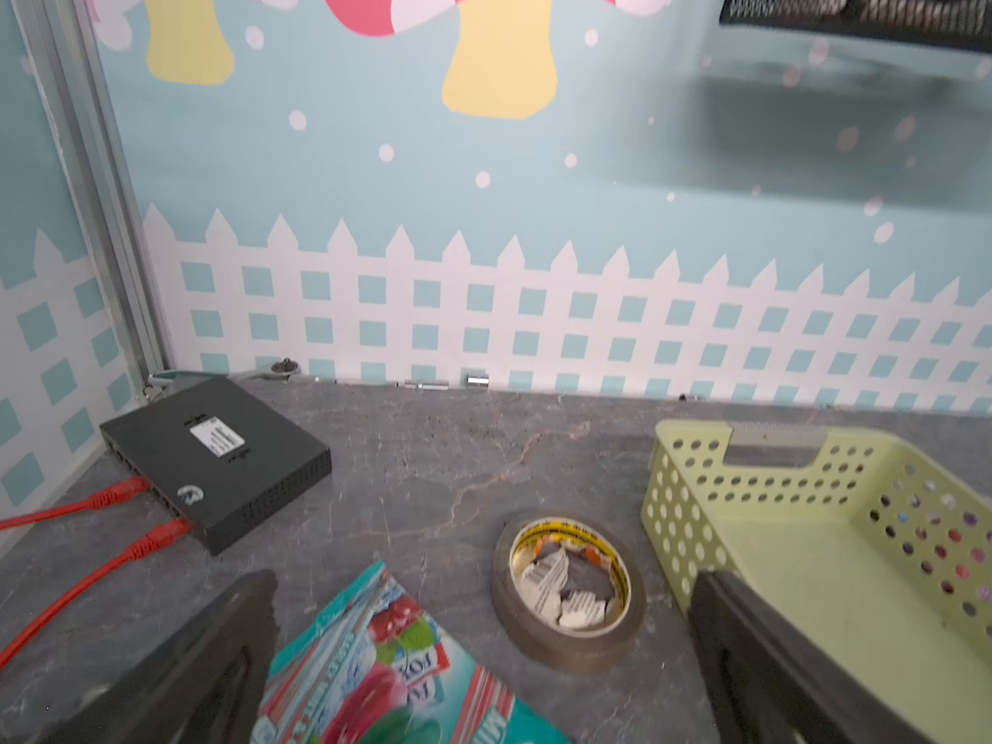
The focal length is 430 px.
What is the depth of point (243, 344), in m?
0.498
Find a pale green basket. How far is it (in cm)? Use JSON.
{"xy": [927, 594], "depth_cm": 31.4}
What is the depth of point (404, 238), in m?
0.459
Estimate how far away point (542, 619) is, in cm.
26.0
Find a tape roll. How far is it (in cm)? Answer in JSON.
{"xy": [590, 650], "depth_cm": 24.9}
